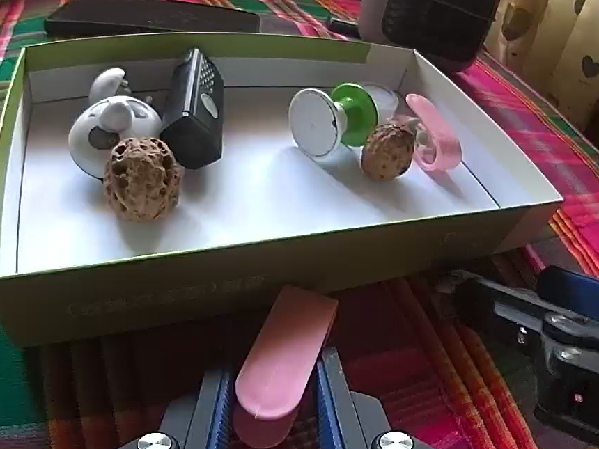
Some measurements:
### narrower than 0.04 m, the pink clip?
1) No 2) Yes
2

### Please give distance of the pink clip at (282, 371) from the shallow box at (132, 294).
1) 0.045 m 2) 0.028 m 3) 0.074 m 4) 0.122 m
1

